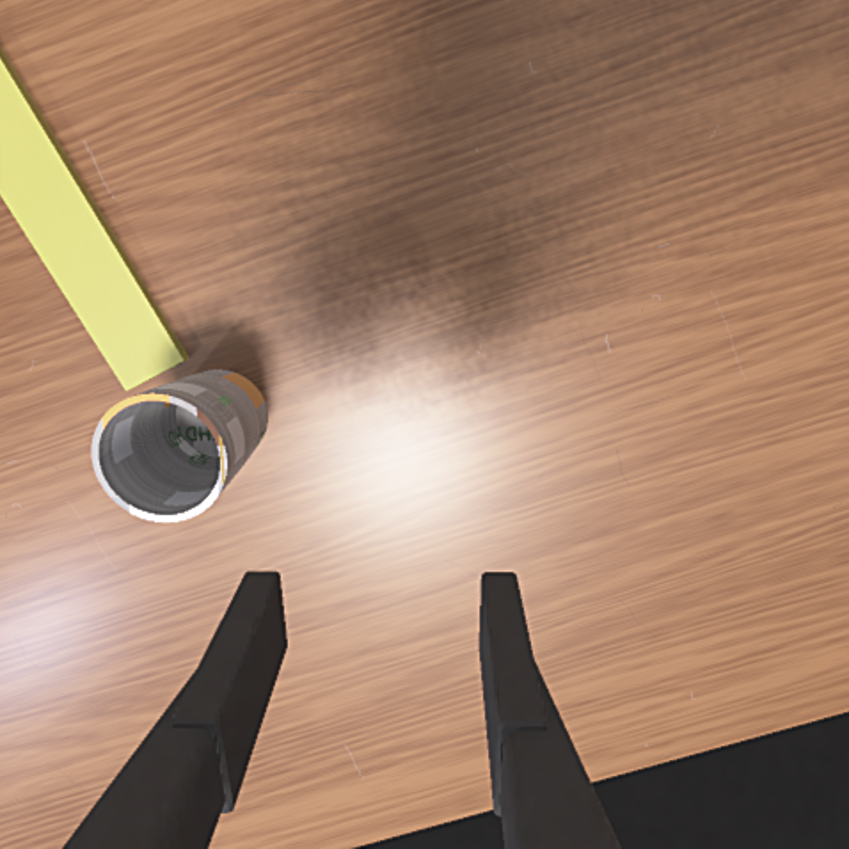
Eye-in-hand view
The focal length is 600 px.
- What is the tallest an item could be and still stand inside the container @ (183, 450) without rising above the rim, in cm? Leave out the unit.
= 4.7
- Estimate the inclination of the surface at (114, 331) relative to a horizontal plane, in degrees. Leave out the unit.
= 0
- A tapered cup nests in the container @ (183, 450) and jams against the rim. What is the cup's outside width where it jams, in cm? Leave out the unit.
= 3.2
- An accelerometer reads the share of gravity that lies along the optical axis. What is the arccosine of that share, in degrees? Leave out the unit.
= 14
